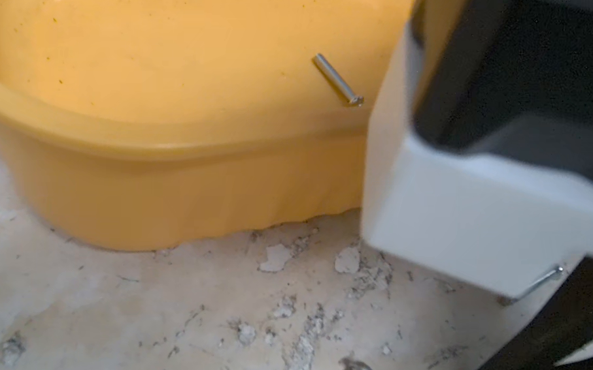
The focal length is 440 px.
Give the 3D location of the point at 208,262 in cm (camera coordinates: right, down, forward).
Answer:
(-3.1, 2.6, 14.7)

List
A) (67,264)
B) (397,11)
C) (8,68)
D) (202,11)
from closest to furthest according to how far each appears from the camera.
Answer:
(67,264) → (8,68) → (202,11) → (397,11)

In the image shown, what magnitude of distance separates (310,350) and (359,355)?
1.8cm

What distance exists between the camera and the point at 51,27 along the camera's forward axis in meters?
0.18

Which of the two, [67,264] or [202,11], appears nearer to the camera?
[67,264]

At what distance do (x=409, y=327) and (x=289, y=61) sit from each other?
0.12m

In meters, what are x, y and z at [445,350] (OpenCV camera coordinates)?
(0.053, 0.057, 0.156)

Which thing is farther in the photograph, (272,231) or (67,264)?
(272,231)

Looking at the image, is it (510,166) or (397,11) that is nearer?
(510,166)

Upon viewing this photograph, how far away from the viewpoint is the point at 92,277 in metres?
0.13

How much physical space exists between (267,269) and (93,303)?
2.25 inches

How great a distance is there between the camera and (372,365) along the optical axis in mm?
145

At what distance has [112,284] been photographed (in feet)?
0.43

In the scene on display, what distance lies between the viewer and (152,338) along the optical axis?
0.417 feet

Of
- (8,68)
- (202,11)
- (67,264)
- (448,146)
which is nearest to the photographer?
(448,146)

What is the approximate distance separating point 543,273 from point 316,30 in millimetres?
192

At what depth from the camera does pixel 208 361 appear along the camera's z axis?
128 mm

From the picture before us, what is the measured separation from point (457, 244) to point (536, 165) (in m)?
0.01

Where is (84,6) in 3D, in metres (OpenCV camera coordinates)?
(-0.092, -0.071, 0.191)

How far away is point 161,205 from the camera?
0.11 m

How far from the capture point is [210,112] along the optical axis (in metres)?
0.18

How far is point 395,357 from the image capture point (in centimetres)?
14.9

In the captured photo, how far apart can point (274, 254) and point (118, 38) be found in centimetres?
11.0
